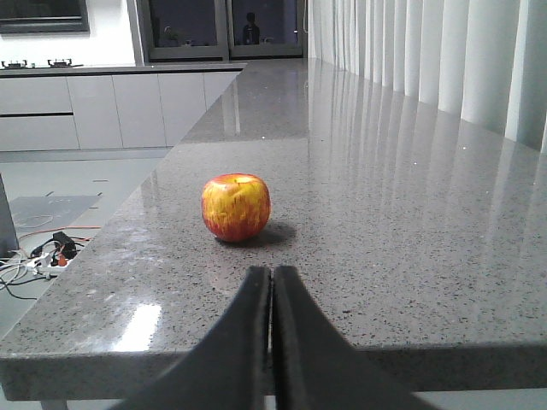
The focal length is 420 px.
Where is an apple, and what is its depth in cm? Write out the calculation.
Position in the image: (236, 207)
Edges: (202, 207), (270, 207)
Size in the image = 270 - 202 = 68 px
Physical size ≈ 7.0 cm
Depth = focal length · physical size / size in the image = 420 · 7.0 / 68 = 43.2 cm
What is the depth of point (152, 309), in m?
0.34
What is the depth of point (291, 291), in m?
0.10
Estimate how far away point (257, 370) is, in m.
0.07
